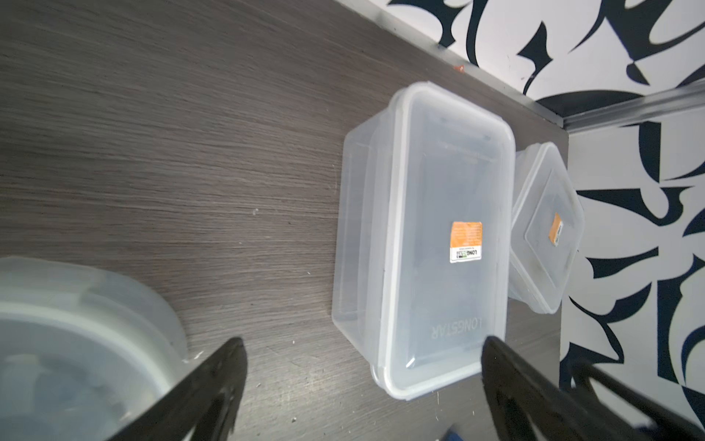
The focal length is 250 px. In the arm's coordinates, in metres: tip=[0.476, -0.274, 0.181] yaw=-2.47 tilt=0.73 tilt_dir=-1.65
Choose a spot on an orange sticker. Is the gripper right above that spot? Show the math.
Orange sticker: pixel (466, 232)
Spot straight below the gripper: (270, 277)
Gap right in the picture ~ 0.129 m
Gap up in the picture ~ 0.040 m
Picture right, in the arm's axes = (cos(yaw), sin(yaw)) = (cos(-2.47), sin(-2.47)) = (-0.783, -0.622)
Picture up, in the arm's axes = (-sin(yaw), cos(yaw)) = (0.622, -0.783)
Move = gap right * picture right + gap up * picture up = 0.129 * (-0.783, -0.622) + 0.040 * (0.622, -0.783) = (-0.076, -0.112) m
New position = tip + move = (0.476, -0.274) + (-0.076, -0.112) = (0.400, -0.386) m
Length of the move = sqrt((-0.076)**2 + (-0.112)**2) = 0.135 m
Lined up (within 0.02 m)? 0.135 >= 0.02, so no
